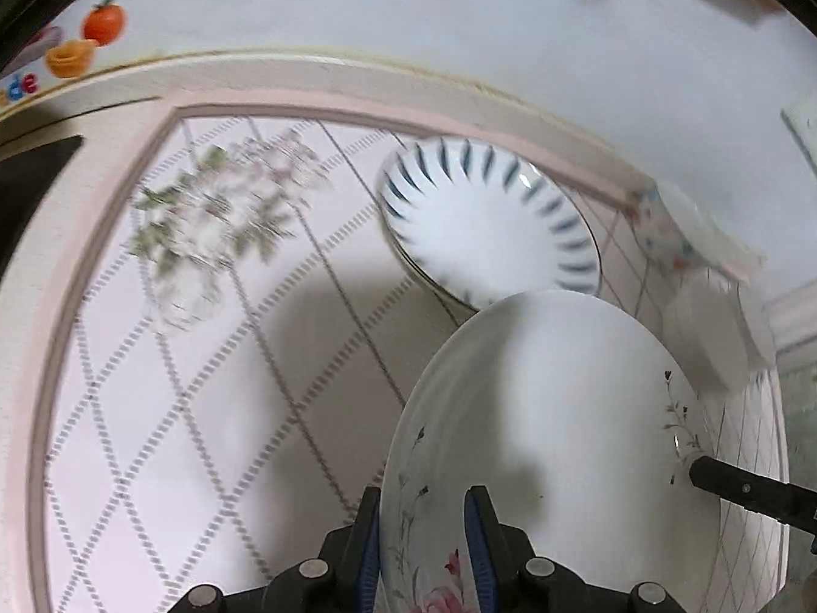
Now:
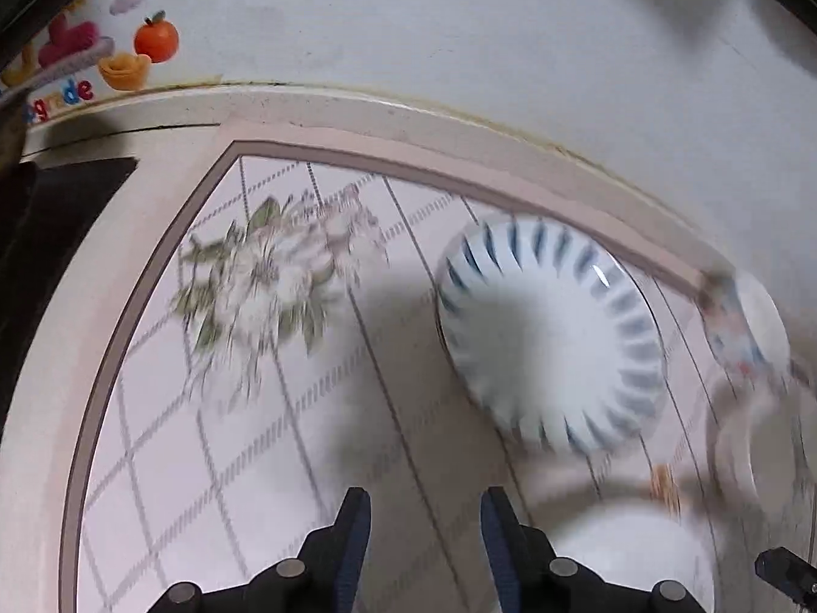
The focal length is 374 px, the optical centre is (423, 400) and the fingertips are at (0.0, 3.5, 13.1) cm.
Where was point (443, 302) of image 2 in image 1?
[387, 209]
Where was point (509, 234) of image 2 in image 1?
[439, 152]
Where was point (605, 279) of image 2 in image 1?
[530, 185]
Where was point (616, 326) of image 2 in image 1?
[547, 225]
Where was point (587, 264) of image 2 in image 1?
[513, 174]
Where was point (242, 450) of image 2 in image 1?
[207, 361]
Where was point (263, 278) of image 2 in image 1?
[214, 210]
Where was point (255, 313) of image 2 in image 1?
[209, 239]
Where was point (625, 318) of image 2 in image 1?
[555, 218]
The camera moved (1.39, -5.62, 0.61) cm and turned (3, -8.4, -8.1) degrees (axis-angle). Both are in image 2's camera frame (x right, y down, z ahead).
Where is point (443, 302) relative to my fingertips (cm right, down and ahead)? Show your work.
Same point in image 1: (387, 209)
Lens distortion: too large to triangulate
Depth: about 23.0 cm
Right of the camera = (x - centre x) * depth / focal length = (443 - 423) * 23.0 / 374 = 1.2 cm
Down from the camera = (y - centre y) * depth / focal length = (302 - 400) * 23.0 / 374 = -6.0 cm
From the fingertips = (right, down, depth) - fingertips = (1.2, -6.0, 23.0) - (0.0, 3.5, 13.1) = (1.2, -9.5, 9.9) cm
Between the fingers? no
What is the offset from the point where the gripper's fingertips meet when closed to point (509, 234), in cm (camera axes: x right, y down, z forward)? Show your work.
Same point in image 1: (439, 152)
Lens distortion: too large to triangulate
Depth: about 25.3 cm
Right of the camera: about 6.4 cm
Down from the camera: about -12.3 cm
From the fingertips = (right, down, depth) - fingertips = (6.4, -12.3, 25.3) - (0.0, 3.5, 13.1) = (6.4, -15.8, 12.2) cm
Between the fingers? no
